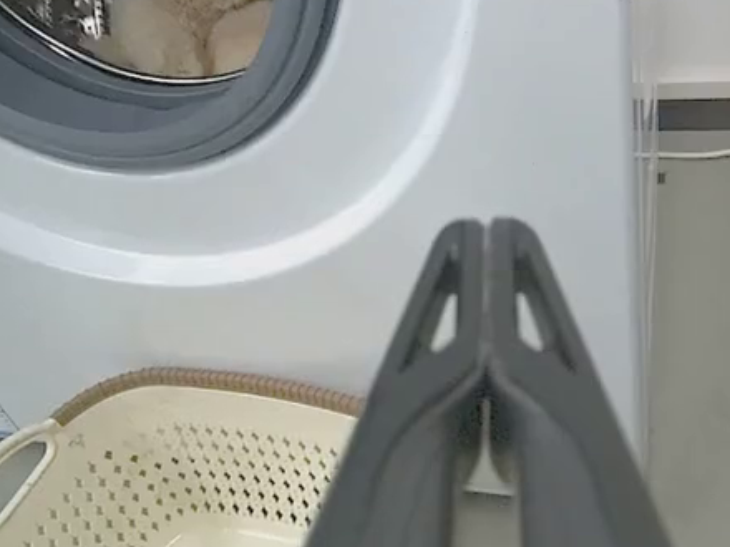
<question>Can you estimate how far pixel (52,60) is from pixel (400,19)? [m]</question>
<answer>0.296 metres</answer>
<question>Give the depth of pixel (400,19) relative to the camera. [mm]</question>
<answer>391 millimetres</answer>
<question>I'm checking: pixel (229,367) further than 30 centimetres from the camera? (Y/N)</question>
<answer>Y</answer>
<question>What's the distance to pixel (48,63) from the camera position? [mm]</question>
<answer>574 millimetres</answer>
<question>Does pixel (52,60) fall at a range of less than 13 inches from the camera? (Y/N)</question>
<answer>N</answer>
